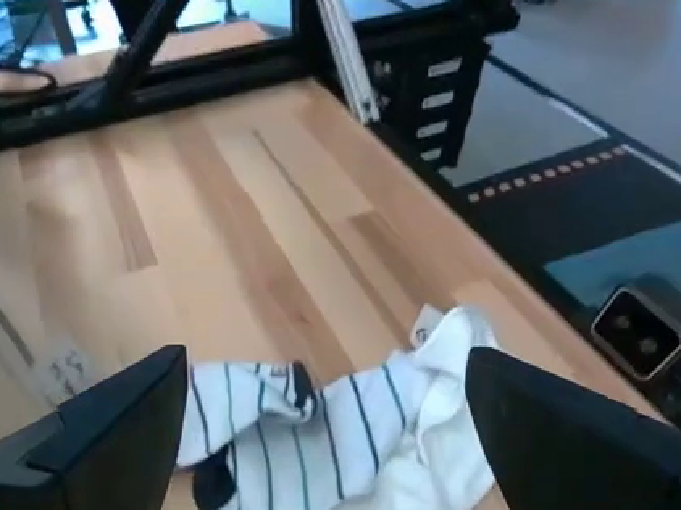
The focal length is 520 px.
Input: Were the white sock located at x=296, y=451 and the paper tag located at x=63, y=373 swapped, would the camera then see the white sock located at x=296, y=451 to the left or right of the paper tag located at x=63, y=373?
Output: left
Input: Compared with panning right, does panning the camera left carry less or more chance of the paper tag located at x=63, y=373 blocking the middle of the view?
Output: more
